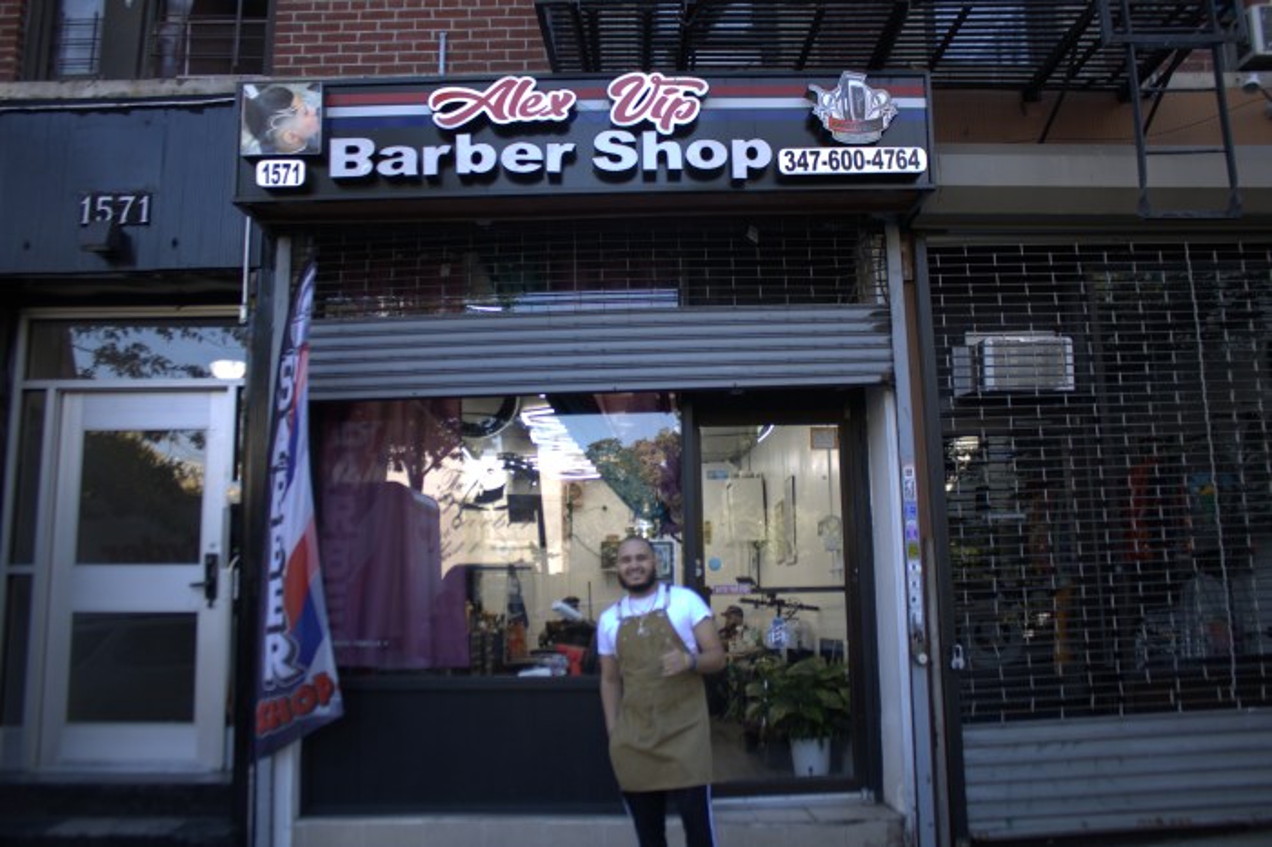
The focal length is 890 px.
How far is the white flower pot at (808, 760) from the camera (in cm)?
513.7
